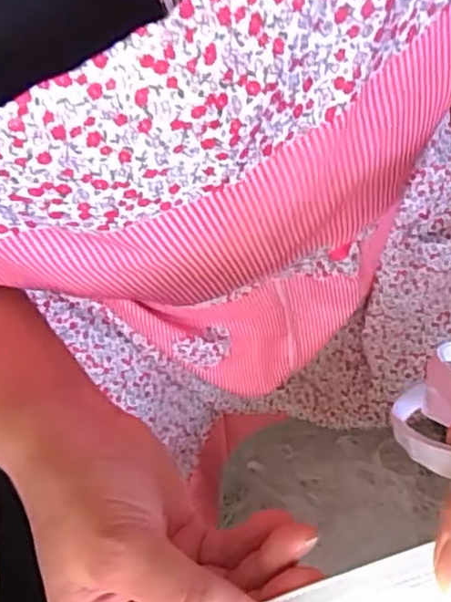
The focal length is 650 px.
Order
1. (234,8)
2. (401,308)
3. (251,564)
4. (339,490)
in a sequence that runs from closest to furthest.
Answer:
(234,8), (251,564), (401,308), (339,490)

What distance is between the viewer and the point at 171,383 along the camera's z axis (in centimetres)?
56.9

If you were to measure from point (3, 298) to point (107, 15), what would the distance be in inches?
6.84

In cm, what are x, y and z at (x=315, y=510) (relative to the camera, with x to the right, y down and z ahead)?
(10.7, 24.9, 74.8)

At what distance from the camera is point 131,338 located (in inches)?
20.44

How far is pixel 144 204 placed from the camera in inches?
9.42

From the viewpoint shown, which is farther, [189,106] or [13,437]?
[13,437]

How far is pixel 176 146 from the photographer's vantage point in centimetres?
21.8

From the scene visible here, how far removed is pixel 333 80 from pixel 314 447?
0.634m

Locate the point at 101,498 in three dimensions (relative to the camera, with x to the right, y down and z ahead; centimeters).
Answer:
(-4.6, 7.5, 24.6)

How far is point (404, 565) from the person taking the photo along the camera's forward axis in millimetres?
227

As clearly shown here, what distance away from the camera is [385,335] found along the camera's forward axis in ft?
1.882

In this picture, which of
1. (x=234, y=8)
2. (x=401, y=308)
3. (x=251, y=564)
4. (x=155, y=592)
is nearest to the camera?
(x=234, y=8)

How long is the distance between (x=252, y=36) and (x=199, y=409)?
44.5cm

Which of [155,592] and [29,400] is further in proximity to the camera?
[29,400]

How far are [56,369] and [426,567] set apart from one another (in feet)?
0.618

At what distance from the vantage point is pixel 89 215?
0.779 ft

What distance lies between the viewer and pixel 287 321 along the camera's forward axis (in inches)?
19.81

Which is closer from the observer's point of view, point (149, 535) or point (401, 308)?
point (149, 535)

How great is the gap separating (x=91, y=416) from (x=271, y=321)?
24.1cm

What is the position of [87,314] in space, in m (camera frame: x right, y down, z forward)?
(-0.108, 0.011, 0.525)

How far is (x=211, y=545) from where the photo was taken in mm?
284

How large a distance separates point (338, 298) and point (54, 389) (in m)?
0.244
